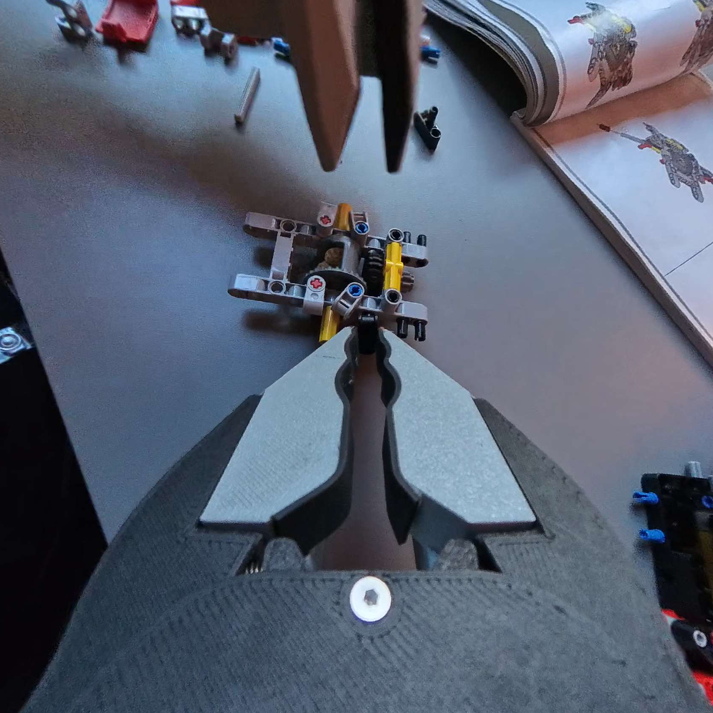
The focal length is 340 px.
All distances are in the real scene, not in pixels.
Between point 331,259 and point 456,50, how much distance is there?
20.4 centimetres

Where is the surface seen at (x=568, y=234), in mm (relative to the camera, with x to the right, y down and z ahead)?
(128, -73, 202)

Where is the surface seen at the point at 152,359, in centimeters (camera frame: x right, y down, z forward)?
(-8.6, 0.2, 14.7)

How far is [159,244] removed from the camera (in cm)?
16.4

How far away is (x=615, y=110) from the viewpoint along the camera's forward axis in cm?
23.5

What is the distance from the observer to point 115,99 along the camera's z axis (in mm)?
184

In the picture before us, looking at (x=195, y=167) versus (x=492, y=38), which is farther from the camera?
(x=492, y=38)

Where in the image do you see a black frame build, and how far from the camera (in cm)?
(709, 552), 13.7 cm

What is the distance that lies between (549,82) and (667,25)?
87 millimetres

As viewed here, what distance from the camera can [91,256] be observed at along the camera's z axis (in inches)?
6.19

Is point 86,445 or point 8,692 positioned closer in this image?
point 86,445

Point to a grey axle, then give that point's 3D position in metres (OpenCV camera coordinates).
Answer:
(247,95), at (-0.059, -0.142, 0.192)

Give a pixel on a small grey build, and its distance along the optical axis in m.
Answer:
[327,266], 0.153 m

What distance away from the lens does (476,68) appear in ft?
0.771

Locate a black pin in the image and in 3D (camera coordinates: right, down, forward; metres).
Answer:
[367,332], at (0.005, -0.010, 0.144)

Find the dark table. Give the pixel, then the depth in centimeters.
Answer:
(139,179), 17.2 centimeters

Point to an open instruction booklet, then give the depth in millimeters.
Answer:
[621,69], 203 millimeters

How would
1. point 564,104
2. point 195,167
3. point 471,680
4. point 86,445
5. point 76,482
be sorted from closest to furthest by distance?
point 471,680, point 86,445, point 76,482, point 195,167, point 564,104

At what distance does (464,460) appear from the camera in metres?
0.075

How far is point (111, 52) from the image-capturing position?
0.633 ft

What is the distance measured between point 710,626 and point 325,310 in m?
0.193

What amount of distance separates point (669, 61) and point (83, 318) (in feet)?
1.198

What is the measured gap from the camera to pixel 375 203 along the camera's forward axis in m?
0.189
